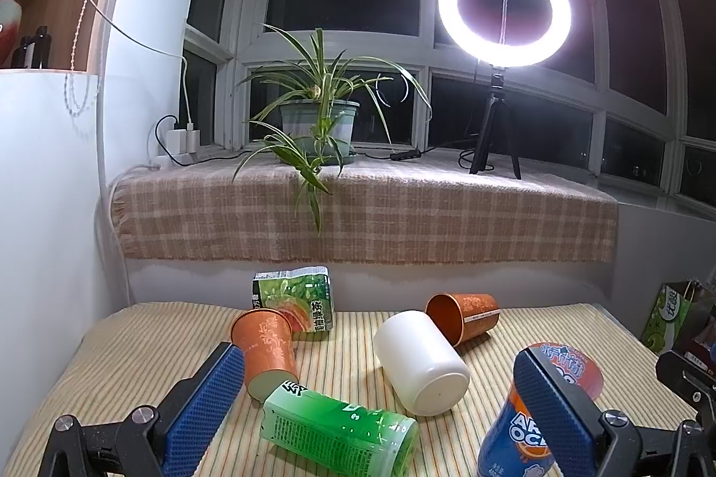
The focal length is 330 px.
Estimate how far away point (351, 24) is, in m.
0.966
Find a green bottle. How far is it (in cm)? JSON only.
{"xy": [368, 446], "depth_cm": 19.2}
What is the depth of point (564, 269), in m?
0.532
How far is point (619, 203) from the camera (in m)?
0.497
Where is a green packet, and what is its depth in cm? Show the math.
Location: (300, 294)
Edge pixels: (289, 270), (295, 331)
Size in pixels = √((295 − 289)² + (331 − 270)²) = 61 px
Actual size ≈ 7.4 cm
Distance = focal length × actual size / size in pixels = 330 × 7.4 / 61 = 40.0 cm
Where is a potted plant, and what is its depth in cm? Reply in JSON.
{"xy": [306, 92], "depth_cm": 50.0}
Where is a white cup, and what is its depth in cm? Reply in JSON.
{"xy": [429, 377], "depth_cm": 26.2}
